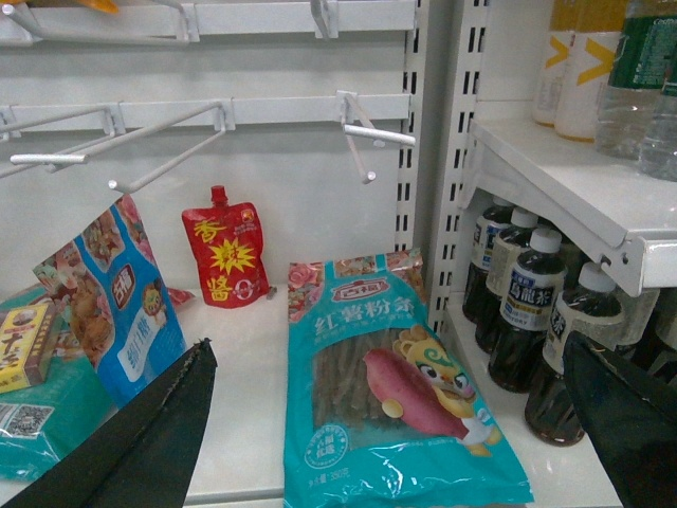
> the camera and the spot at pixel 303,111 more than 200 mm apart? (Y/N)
Y
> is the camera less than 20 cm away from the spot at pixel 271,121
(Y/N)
N
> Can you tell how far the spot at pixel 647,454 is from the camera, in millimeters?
roughly 77 mm
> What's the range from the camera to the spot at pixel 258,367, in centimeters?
roughly 50.1 cm
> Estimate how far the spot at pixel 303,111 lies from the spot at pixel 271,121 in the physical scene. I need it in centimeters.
roughly 4.0 cm
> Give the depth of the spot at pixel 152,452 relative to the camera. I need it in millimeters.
roughly 72 mm
